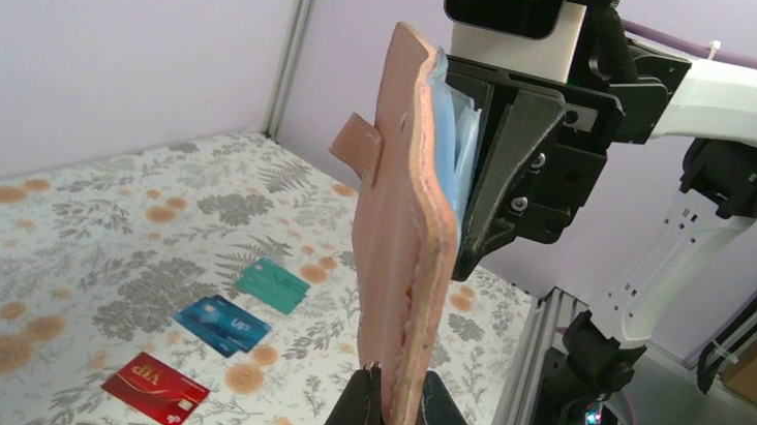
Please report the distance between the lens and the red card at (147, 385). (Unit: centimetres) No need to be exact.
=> 44
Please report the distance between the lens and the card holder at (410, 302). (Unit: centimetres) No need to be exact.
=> 7
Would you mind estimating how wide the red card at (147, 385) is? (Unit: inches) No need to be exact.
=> 2
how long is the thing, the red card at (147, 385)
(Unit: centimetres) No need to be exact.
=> 8
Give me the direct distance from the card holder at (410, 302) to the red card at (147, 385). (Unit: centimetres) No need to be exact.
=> 46
